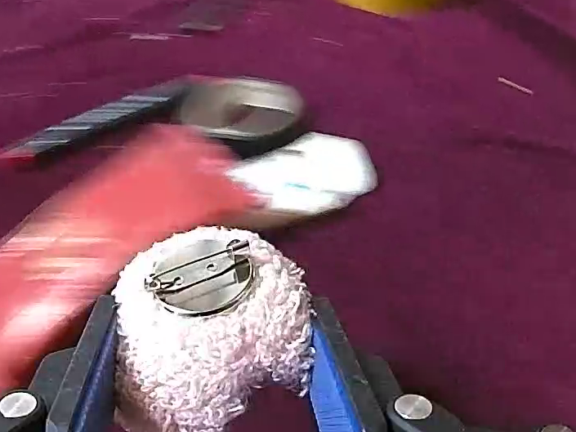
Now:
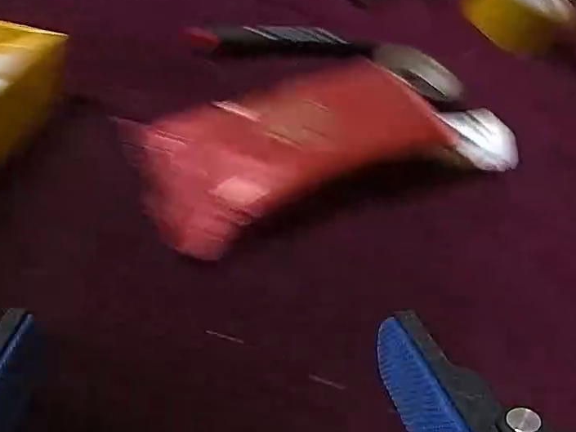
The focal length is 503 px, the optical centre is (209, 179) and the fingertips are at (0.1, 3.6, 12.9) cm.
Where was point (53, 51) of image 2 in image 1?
out of view
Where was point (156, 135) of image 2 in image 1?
out of view
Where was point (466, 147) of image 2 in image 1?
[286, 195]
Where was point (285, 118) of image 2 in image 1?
[54, 242]
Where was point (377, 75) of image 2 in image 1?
[163, 146]
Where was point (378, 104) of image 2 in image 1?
[156, 188]
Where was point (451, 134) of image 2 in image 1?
[258, 190]
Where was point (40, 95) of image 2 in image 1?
out of view
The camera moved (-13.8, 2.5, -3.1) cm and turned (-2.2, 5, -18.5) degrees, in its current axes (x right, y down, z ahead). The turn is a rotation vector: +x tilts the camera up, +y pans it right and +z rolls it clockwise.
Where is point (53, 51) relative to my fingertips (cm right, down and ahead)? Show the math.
Same point in image 1: out of view, so can't triangulate
Depth ≈ 27.6 cm
Right of the camera ≈ -9.1 cm
Down from the camera ≈ -7.5 cm
From the fingertips = (right, down, depth) - fingertips = (-9.1, -7.5, 27.6) - (0.1, 3.6, 12.9) = (-9.2, -11.1, 14.7) cm
Between the fingers? no
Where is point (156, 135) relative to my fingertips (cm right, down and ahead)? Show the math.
Same point in image 1: out of view, so can't triangulate
Depth ≈ 25.4 cm
Right of the camera = (x - centre x) * depth / focal length = (156 - 209) * 25.4 / 503 = -2.7 cm
Down from the camera = (y - centre y) * depth / focal length = (135 - 179) * 25.4 / 503 = -2.2 cm
From the fingertips = (right, down, depth) - fingertips = (-2.7, -2.2, 25.4) - (0.1, 3.6, 12.9) = (-2.8, -5.8, 12.5) cm
Between the fingers? no
